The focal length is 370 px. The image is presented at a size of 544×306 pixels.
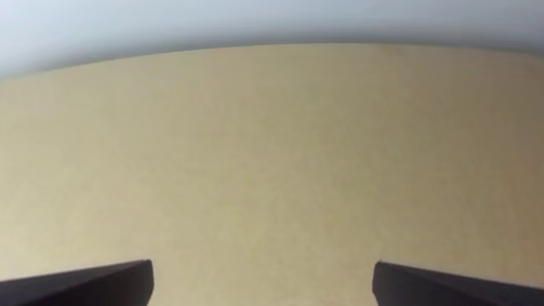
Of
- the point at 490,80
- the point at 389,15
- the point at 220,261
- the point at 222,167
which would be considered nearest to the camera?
the point at 220,261

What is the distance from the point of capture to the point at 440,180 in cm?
39.5

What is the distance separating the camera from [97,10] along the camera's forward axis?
1.667 feet

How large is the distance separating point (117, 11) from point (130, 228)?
36.7 centimetres

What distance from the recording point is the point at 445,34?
66.5 centimetres

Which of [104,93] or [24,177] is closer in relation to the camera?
[24,177]

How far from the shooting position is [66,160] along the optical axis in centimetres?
36.3

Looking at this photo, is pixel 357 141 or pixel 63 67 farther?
pixel 63 67

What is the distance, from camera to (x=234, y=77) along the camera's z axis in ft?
1.49

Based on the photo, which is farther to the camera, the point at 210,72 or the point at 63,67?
the point at 63,67

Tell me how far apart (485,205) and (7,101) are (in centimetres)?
61.6

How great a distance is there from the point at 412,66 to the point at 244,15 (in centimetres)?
27.4

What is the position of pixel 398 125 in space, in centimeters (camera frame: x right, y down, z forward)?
(15.3, -3.4, 43.5)

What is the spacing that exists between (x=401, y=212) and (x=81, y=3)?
533 millimetres

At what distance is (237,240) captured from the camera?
13.09 inches

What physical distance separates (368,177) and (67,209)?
1.027 feet

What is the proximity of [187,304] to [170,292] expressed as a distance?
0.02m

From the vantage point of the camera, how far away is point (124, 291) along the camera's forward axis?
0.09 meters

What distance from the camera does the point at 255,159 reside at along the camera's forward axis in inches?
15.18

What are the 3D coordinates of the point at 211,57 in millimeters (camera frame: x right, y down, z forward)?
(-78, -125, 473)

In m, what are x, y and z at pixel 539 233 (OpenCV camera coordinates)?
(0.331, 0.092, 0.367)

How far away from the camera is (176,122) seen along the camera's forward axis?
404 mm

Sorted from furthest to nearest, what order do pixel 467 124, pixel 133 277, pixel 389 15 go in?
pixel 389 15
pixel 467 124
pixel 133 277
